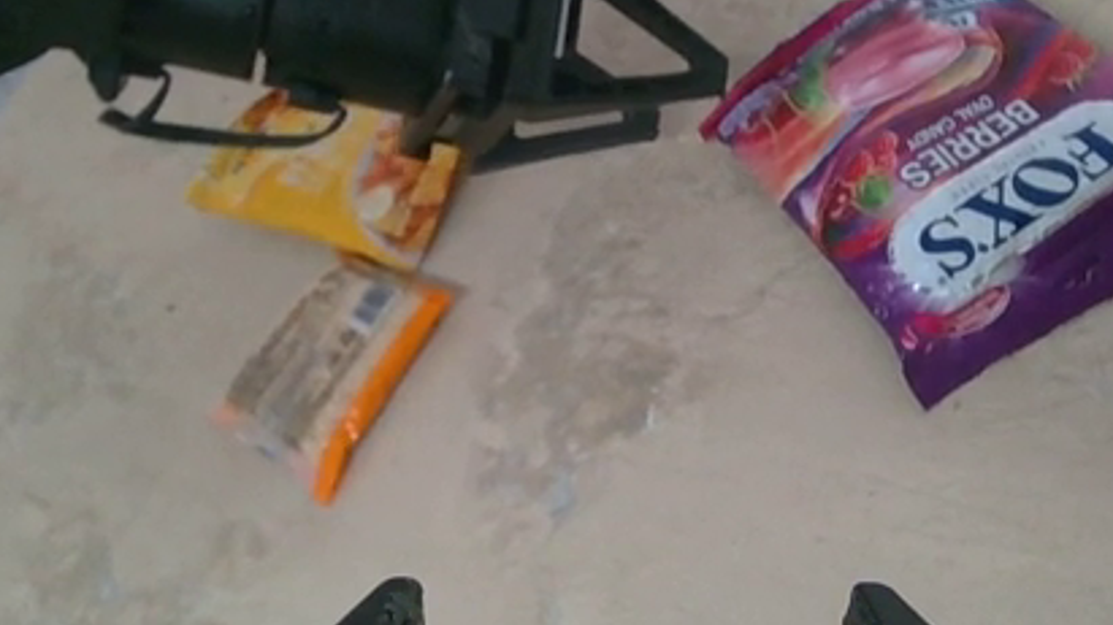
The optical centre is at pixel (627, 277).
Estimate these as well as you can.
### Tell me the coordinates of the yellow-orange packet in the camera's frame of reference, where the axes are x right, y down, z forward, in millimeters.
-147, -51, 515

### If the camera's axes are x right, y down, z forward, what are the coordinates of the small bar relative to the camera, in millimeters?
-126, 39, 456

